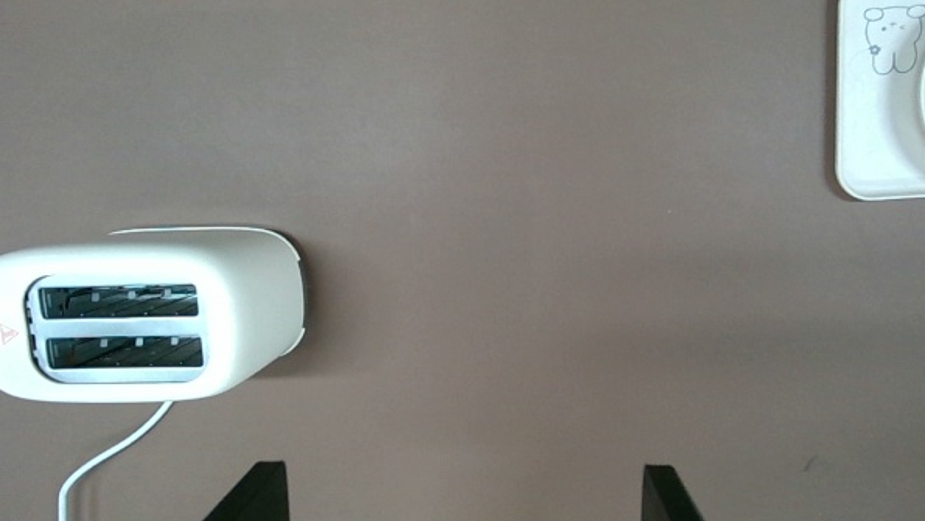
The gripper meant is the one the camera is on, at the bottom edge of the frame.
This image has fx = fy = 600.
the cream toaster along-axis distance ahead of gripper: 34.0 centimeters
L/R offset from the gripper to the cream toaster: left by 28.8 centimeters
